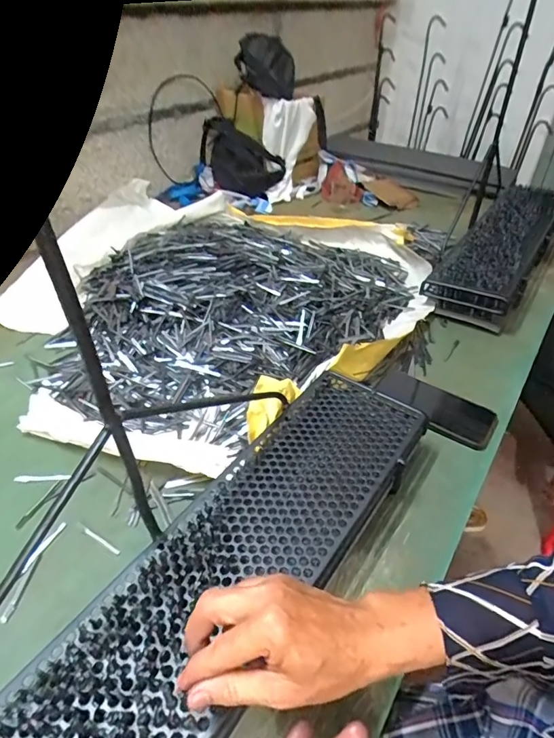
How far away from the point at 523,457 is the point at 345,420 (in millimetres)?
1177

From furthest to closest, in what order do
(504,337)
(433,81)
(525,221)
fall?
1. (433,81)
2. (525,221)
3. (504,337)

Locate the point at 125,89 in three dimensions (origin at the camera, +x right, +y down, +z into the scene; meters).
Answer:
(-0.370, -0.686, 1.065)

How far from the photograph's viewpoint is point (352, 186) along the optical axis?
1.326 meters

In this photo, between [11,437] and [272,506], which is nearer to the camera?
[272,506]

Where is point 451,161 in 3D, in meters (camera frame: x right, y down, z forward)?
(0.544, -0.646, 1.354)

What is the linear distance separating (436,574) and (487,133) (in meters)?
2.235

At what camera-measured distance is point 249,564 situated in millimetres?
386

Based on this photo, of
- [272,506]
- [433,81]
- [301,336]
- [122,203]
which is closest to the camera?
[272,506]

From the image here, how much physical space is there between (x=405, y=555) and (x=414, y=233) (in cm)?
83.1

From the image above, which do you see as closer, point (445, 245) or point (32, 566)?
point (32, 566)

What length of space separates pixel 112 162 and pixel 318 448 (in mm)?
1031

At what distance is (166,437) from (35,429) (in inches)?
7.34

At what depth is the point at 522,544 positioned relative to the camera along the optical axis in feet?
4.326

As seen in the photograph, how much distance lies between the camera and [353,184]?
1.327 m

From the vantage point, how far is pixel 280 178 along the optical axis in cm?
131.3

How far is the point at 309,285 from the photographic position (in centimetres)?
79.3

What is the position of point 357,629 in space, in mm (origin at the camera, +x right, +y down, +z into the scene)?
(53, 172, 286)

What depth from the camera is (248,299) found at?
2.582ft

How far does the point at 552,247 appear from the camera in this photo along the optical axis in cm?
98.6

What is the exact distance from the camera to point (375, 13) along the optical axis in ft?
5.872

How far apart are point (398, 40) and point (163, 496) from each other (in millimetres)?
2426

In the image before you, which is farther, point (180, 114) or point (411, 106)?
point (411, 106)
